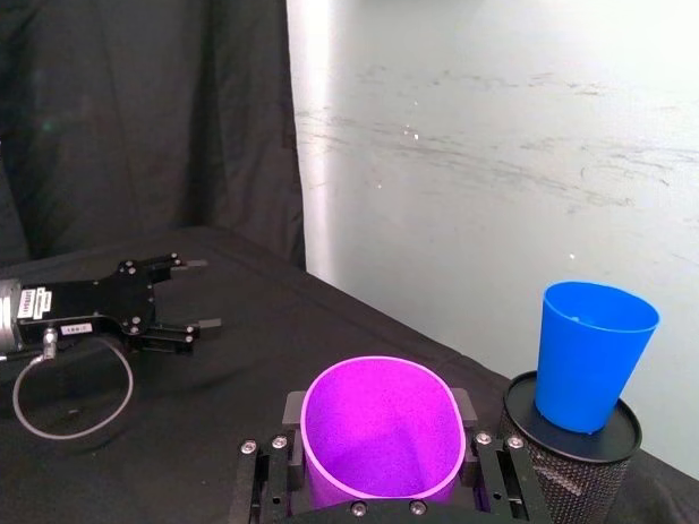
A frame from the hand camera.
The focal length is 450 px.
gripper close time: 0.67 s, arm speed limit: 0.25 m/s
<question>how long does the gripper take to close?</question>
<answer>0.67 s</answer>
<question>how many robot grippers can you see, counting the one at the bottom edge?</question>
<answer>two grippers</answer>
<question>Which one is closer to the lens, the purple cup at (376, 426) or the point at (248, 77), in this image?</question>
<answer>The purple cup at (376, 426)</answer>
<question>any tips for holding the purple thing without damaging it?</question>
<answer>grip its sides gently</answer>
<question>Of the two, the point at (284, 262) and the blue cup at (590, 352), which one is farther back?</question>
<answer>The point at (284, 262)</answer>
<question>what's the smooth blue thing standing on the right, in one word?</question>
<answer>cup</answer>
